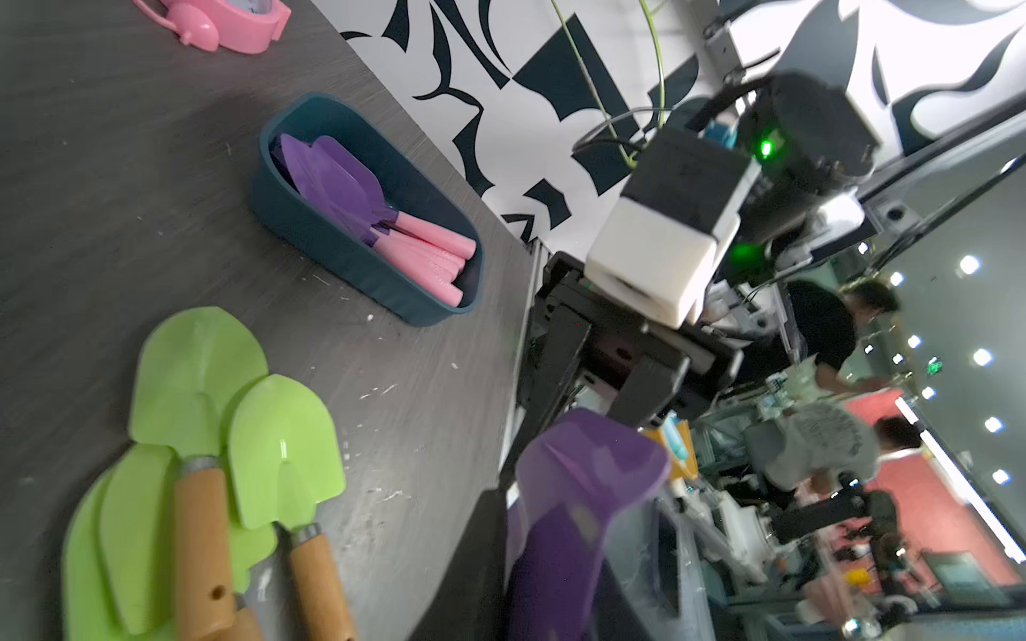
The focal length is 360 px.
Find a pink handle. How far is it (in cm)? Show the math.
Location: (425, 230)
Endpoints: (398, 217), (475, 252)
Size in pixels = sqrt((475 - 398)**2 + (252 - 217)**2) = 85 px
Physical size ~ 9.9 cm
Distance from the camera = focal length * physical size / size in pixels = 360 * 9.9 / 85 = 41.9 cm
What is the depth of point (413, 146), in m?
0.580
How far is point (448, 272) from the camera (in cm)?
41.0
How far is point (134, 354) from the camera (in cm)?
22.2
